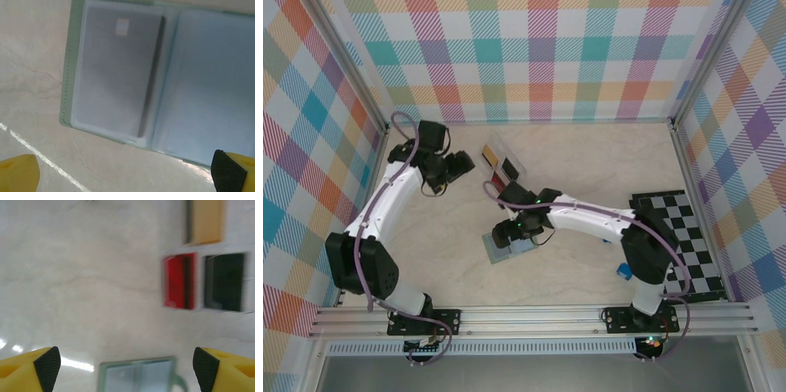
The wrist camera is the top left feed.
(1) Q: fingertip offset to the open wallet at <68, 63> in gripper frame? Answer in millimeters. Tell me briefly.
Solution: 45 millimetres left, 15 millimetres up and 88 millimetres forward from the fingertips.
